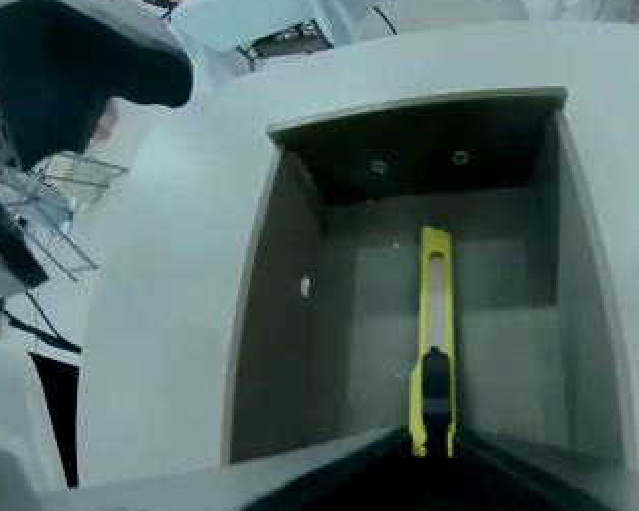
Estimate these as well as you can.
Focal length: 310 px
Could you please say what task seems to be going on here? Handling a yellow utility knife
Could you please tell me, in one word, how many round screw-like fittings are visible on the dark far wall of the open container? Two
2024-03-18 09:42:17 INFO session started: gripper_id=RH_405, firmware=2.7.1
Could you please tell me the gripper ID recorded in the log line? RH_405
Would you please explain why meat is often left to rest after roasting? Resting lets the juices settle back through the meat so that fewer run out when it is carved.
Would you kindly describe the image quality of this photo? The photo is somewhat soft and low in detail, with a wide-angle distortion and a cool tint.
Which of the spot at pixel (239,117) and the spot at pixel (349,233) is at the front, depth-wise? the spot at pixel (349,233)
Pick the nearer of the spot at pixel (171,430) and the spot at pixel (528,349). the spot at pixel (528,349)
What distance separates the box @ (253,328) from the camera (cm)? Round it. 11 cm
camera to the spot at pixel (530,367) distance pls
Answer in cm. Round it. 9 cm
